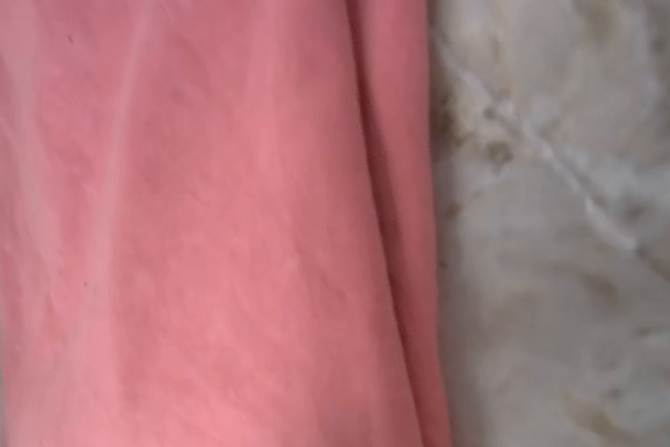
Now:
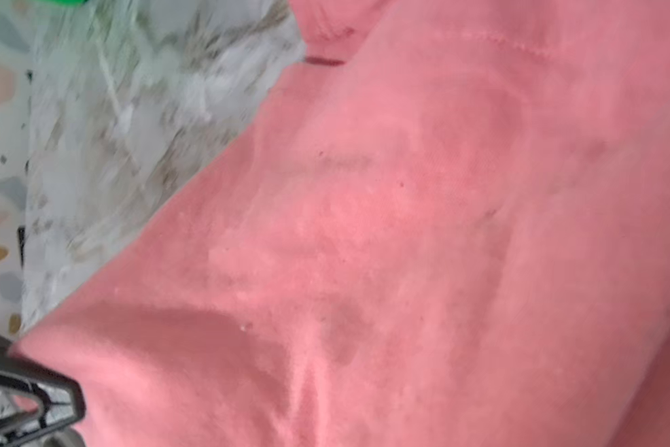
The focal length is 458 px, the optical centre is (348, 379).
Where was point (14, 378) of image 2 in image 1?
moved
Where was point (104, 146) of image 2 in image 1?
out of view
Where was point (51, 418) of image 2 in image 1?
moved
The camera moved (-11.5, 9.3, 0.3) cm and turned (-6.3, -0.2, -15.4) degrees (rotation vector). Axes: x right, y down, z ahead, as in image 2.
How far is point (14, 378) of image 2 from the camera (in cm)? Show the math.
In image 1: it moved, so can't triangulate
Depth by eye: about 17.4 cm
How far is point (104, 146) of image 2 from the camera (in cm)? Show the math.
In image 1: out of view, so can't triangulate
Depth by eye: about 38.6 cm
